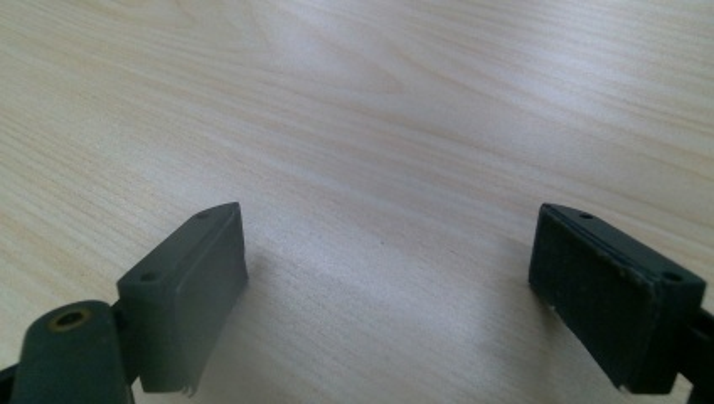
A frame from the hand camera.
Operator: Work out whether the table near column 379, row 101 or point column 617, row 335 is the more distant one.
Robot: the table near column 379, row 101
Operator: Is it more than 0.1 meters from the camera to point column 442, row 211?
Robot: yes
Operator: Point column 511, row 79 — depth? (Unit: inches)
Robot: 6.6 inches
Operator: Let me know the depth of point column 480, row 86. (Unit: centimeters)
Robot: 16.8 centimeters
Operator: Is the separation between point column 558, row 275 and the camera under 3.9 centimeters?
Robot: no
